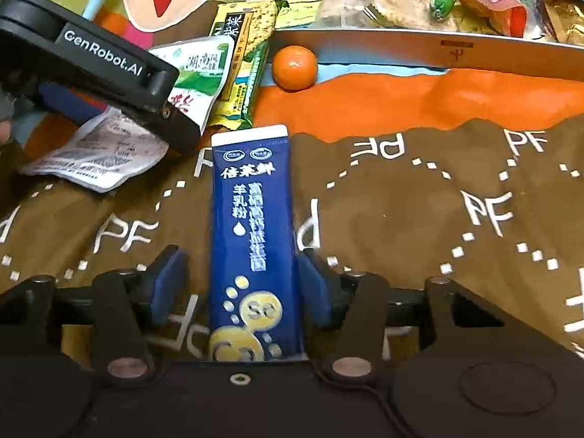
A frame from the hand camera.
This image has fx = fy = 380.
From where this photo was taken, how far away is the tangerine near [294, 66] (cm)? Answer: 26.3 centimetres.
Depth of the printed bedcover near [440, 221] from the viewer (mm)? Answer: 156 millimetres.
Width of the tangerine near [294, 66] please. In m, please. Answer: 0.033 metres.
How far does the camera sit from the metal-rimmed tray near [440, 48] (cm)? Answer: 23.0 centimetres.
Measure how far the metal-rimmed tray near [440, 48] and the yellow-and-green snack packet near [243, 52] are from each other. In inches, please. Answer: 5.5 inches.
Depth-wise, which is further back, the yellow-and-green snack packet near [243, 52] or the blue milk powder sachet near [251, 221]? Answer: The yellow-and-green snack packet.
